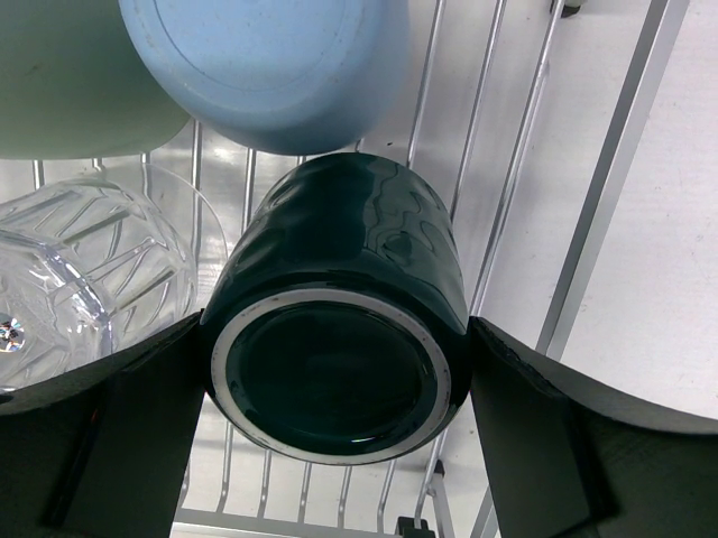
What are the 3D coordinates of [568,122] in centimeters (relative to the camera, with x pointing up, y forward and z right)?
(8.0, 23.3, 11.3)

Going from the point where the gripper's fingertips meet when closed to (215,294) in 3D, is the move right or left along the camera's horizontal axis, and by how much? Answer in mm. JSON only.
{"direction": "left", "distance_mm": 32}

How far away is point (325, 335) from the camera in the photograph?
112 mm

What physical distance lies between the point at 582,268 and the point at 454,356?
0.255ft

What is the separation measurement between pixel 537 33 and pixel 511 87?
1.10 inches

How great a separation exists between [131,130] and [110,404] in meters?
0.103

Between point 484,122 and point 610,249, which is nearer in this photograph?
point 484,122

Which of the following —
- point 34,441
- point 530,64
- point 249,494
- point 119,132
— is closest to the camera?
point 34,441

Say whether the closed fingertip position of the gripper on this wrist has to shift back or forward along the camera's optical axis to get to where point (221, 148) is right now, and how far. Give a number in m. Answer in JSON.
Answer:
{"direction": "forward", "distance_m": 0.087}

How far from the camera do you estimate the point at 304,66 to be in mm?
84

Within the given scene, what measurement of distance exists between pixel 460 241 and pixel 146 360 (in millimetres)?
193

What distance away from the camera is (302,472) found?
314 millimetres

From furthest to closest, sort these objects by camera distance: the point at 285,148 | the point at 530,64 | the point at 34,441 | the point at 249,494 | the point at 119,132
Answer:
the point at 249,494, the point at 530,64, the point at 119,132, the point at 285,148, the point at 34,441

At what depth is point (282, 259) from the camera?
0.108m

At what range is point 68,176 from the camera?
0.240 metres

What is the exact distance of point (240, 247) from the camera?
0.416 feet

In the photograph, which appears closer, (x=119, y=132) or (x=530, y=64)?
(x=119, y=132)

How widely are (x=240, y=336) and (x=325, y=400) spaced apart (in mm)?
30

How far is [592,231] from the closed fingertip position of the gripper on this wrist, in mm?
96

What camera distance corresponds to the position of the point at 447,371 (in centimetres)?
11.4

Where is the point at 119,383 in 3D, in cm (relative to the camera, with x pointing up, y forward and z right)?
(-2.3, 8.9, -4.9)

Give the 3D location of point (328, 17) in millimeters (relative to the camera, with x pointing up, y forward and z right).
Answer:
(48, 81, -5)

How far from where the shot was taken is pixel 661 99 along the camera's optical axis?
0.753 feet

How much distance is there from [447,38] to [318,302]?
0.176 m

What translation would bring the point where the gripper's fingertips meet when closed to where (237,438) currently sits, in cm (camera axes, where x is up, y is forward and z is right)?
(-9.8, 15.3, -7.7)

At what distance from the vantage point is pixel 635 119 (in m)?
0.143

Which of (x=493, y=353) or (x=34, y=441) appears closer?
(x=34, y=441)
